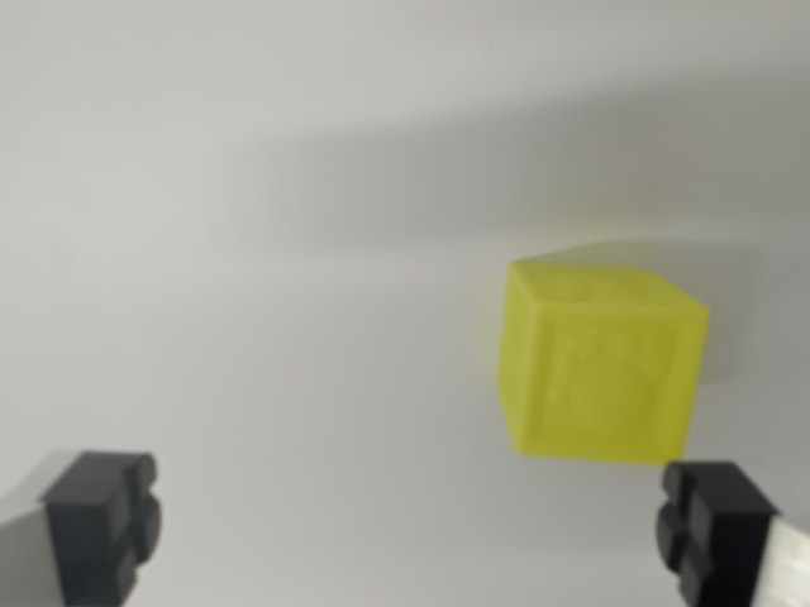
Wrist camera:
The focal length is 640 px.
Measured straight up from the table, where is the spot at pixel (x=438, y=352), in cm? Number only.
0.0
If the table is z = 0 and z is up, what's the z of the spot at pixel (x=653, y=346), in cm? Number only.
5.3
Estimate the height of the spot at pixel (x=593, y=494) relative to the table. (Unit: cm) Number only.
0.0
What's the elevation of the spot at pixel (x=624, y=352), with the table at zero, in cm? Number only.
5.3
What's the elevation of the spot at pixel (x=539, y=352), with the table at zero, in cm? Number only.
5.4
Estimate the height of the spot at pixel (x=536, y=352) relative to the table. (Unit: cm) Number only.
5.3
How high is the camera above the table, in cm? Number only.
24.0
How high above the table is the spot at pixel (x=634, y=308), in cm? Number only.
4.9
